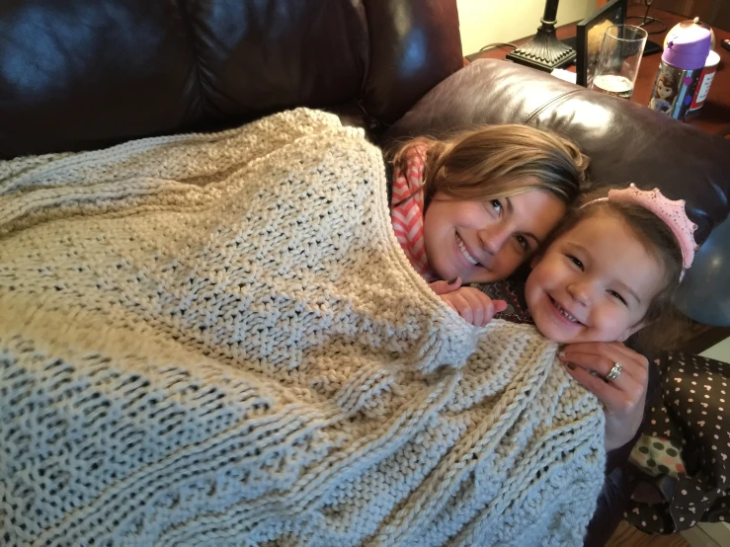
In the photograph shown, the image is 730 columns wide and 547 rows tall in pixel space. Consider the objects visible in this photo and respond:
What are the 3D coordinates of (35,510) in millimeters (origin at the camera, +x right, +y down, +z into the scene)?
(-404, 291, 684)

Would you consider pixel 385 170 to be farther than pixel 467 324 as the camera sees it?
Yes

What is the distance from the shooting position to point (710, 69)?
1502mm

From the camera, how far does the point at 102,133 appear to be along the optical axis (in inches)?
41.0

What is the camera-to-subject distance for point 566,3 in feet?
6.93

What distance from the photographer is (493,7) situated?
1.94 m

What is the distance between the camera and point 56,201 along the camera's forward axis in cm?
98

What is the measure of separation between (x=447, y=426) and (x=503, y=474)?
0.11 meters

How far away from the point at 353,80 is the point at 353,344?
2.23 feet

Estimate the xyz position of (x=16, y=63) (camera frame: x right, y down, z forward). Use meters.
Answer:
(-0.57, -0.34, 0.91)

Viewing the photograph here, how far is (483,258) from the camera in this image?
3.46 feet

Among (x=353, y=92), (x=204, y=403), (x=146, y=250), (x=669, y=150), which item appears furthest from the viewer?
(x=353, y=92)

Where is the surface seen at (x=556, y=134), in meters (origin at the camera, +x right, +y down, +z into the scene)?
(0.39, -0.29, 1.15)

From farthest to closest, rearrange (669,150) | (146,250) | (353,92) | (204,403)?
(353,92), (669,150), (146,250), (204,403)

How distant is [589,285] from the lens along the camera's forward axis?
0.93 m

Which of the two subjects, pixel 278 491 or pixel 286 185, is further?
pixel 286 185

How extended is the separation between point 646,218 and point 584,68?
0.79 m

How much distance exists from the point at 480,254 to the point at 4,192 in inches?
33.3

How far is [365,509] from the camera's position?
2.58ft

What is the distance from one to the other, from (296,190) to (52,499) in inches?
22.0

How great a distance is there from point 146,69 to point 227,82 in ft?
0.53

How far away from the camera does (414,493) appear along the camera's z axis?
814mm

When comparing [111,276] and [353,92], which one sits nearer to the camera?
[111,276]
